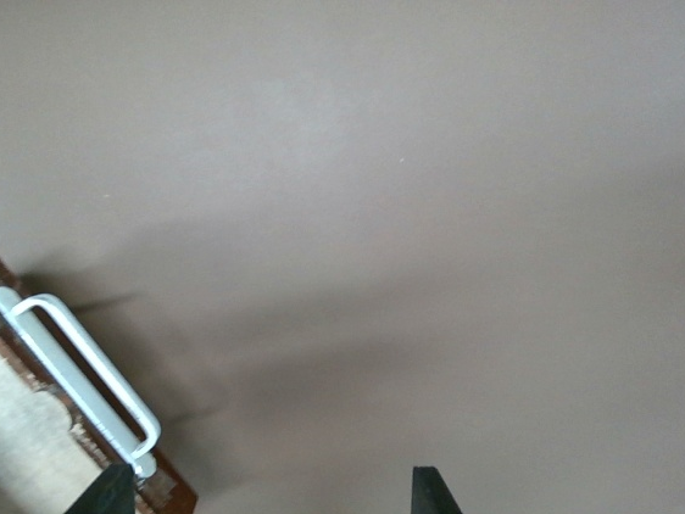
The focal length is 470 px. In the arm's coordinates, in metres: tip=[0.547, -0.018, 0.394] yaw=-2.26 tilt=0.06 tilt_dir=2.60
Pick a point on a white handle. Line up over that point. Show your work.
White handle: pixel (15, 307)
Where the gripper would land: (288, 266)
Offset right in the picture ~ -0.225 m
Offset up in the picture ~ -0.004 m
Picture right, in the arm's axes = (cos(yaw), sin(yaw)) = (cos(-2.26), sin(-2.26)) = (-0.636, -0.772)
Picture up, in the arm's axes = (-sin(yaw), cos(yaw)) = (0.772, -0.636)
Move = offset right * picture right + offset up * picture up = -0.225 * (-0.636, -0.772) + (-0.004) * (0.772, -0.636) = (0.140, 0.176) m
Goal = tip + move = (0.547, -0.018) + (0.140, 0.176) = (0.687, 0.158) m
Distance to move = sqrt(0.140**2 + 0.176**2) = 0.225 m
Already lined up (within 0.02 m)? 0.225 >= 0.02, so no
